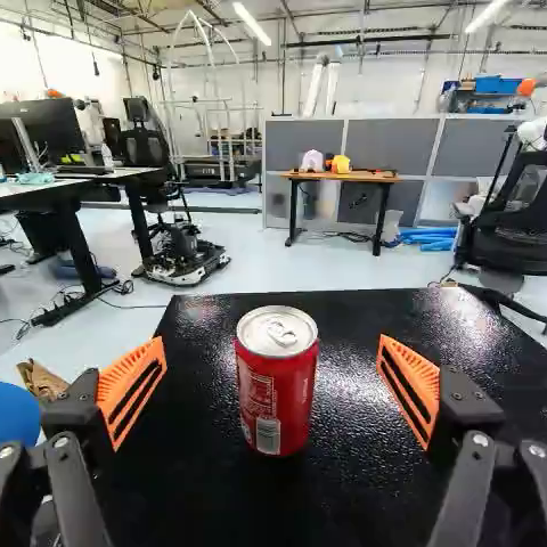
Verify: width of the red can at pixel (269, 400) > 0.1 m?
No
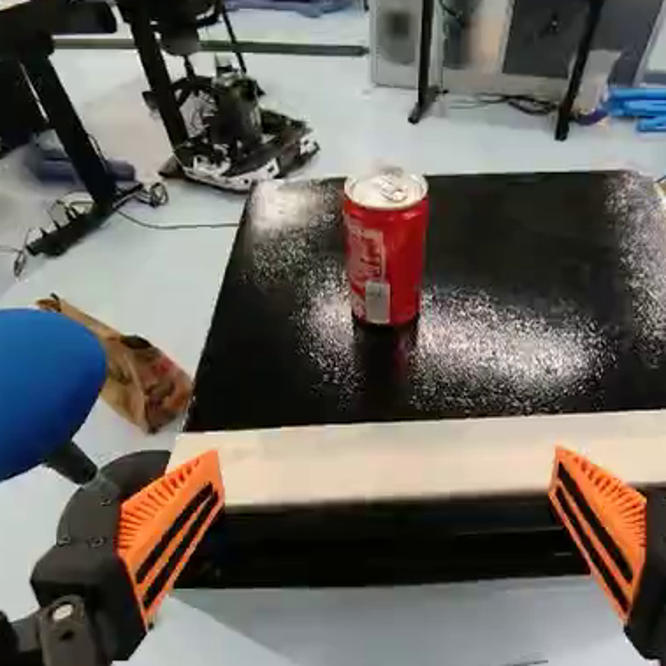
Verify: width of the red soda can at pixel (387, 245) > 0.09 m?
No
